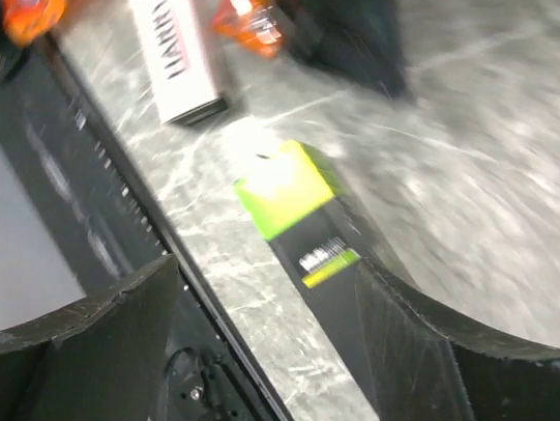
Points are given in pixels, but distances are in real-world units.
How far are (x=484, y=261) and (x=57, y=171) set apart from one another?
445mm

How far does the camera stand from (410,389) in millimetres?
88

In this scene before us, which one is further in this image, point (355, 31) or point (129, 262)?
point (129, 262)

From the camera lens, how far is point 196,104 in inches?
14.07

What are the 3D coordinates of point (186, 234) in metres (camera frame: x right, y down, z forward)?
(-0.093, 0.024, 0.406)

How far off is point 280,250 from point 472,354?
0.204m

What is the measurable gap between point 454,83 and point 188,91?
0.221m

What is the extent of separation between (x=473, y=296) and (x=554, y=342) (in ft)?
0.206

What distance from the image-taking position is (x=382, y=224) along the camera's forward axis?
1.106 feet

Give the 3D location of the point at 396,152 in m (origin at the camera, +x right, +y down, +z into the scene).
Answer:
(0.095, -0.047, 0.332)

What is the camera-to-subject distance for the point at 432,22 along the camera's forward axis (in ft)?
1.052

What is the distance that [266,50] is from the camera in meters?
0.364

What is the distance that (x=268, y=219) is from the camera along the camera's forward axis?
0.267 metres

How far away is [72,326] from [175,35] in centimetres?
33.9

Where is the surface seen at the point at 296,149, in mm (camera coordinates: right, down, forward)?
(11, -39, 261)

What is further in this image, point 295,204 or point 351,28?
point 295,204

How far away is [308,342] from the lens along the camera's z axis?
1.187ft

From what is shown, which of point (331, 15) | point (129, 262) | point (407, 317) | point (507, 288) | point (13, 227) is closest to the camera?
point (407, 317)

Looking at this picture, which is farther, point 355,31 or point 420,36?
point 420,36

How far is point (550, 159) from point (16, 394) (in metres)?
0.338

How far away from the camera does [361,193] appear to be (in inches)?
13.51

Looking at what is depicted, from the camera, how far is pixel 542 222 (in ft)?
0.971

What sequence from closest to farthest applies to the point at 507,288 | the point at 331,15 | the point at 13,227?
the point at 331,15 < the point at 507,288 < the point at 13,227
